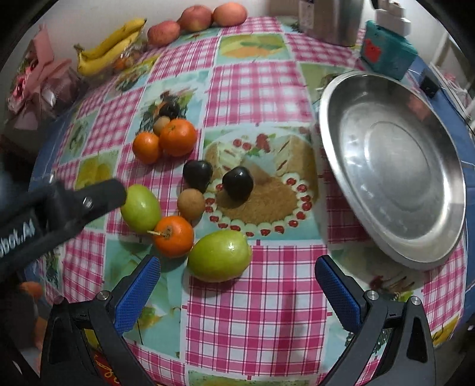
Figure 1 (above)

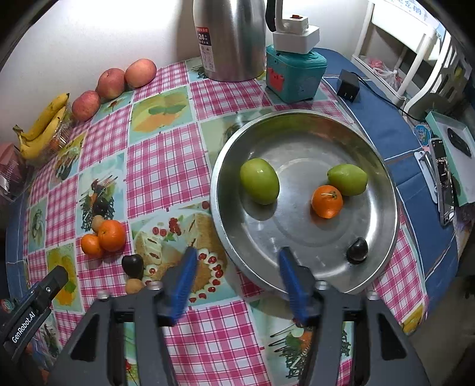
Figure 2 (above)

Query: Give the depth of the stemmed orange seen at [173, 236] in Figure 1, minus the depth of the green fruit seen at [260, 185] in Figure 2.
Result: -1.7 inches
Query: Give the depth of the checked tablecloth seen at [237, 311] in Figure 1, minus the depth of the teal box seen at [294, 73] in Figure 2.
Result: -2.5 inches
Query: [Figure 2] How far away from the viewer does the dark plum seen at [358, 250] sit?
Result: 6.6 inches
